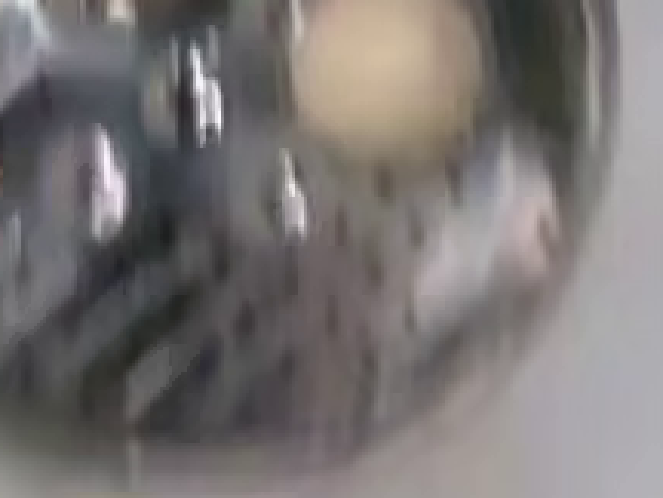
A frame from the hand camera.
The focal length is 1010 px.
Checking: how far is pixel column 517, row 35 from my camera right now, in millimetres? 398
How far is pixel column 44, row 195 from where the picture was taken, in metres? 0.388
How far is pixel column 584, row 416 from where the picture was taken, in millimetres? 601
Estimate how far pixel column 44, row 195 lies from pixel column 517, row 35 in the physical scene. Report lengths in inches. 7.4
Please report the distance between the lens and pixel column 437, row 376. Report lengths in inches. 13.9
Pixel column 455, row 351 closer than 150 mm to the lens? nope
